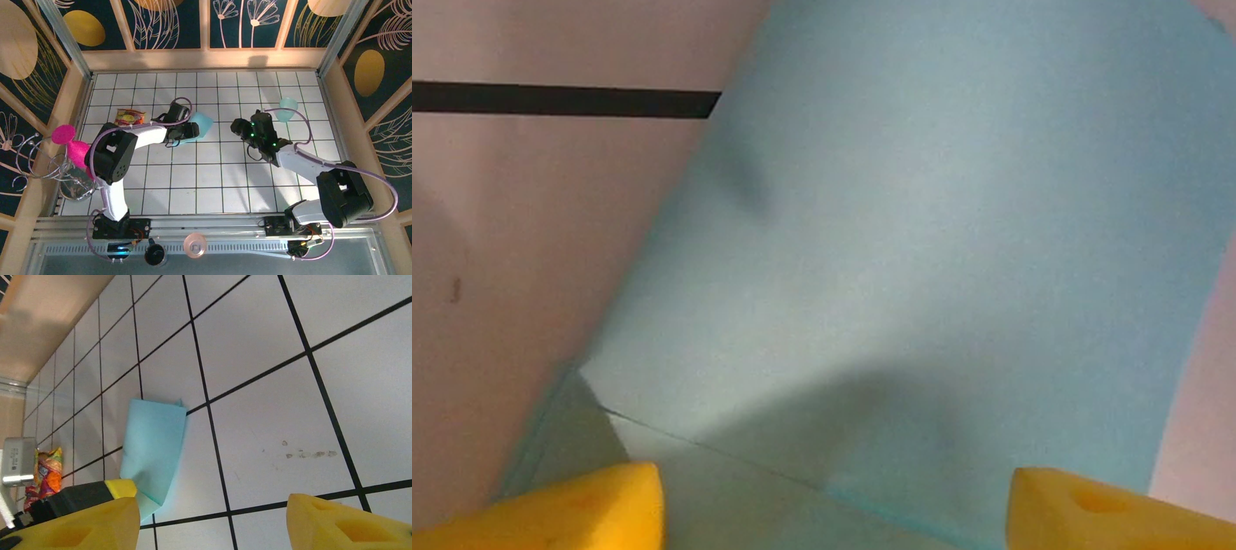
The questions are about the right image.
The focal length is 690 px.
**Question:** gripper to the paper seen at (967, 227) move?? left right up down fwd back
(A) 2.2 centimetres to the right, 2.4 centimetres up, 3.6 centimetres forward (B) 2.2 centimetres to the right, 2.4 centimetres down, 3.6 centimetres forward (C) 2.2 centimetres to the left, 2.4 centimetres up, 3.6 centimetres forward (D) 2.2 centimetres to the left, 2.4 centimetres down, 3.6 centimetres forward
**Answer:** A

